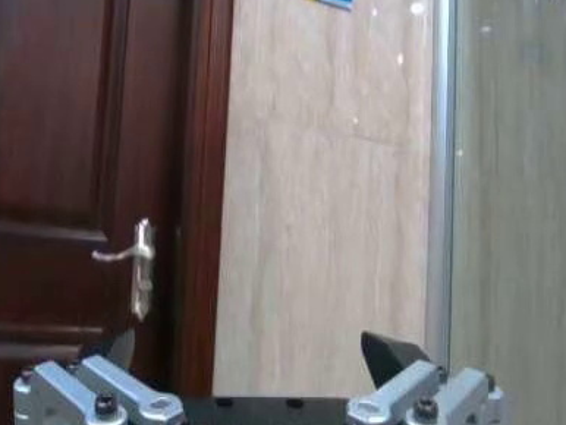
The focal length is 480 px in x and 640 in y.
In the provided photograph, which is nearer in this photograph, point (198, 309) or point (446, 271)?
point (198, 309)

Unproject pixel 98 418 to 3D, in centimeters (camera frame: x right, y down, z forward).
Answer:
(-5.3, 4.4, 13.2)

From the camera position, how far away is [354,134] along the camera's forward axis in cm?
105.1

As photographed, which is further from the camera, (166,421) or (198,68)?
(198,68)

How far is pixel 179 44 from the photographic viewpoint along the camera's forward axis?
38.13 inches

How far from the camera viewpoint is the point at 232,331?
911mm

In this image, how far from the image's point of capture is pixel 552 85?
1259 millimetres

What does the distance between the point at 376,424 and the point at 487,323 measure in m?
1.110

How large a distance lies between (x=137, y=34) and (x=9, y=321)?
0.487m

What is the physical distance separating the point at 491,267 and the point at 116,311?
2.751 feet

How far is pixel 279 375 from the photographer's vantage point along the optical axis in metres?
0.950

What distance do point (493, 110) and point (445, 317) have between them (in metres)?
0.394

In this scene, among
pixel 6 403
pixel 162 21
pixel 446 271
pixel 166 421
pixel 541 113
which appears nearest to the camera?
pixel 166 421

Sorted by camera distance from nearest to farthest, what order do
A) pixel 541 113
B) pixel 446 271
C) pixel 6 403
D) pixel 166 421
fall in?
pixel 166 421 → pixel 6 403 → pixel 446 271 → pixel 541 113

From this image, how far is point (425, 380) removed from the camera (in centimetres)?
15.7

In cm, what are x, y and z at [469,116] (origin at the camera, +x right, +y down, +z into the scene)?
(42.3, -16.8, 114.6)

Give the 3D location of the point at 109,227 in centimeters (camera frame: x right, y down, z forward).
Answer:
(-34.4, 2.2, 90.9)

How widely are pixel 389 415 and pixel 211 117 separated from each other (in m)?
0.790

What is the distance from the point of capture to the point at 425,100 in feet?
3.747

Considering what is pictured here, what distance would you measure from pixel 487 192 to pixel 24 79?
3.345 feet

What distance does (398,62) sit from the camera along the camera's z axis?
1.113m

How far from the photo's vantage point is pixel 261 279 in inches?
37.06

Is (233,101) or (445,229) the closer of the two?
(233,101)
